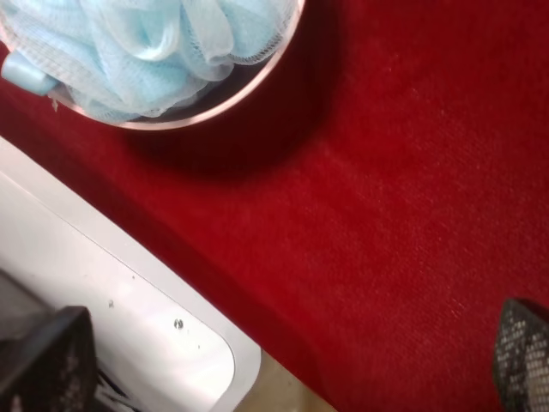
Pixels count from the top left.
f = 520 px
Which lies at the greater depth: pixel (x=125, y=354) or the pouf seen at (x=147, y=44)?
pixel (x=125, y=354)
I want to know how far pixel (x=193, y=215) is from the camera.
12.9 inches
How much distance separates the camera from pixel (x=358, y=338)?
13.2 inches
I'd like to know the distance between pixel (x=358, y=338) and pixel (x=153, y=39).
8.7 inches
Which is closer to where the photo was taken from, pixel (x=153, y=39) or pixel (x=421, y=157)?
pixel (x=153, y=39)
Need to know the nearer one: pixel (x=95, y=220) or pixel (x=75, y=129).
pixel (x=75, y=129)
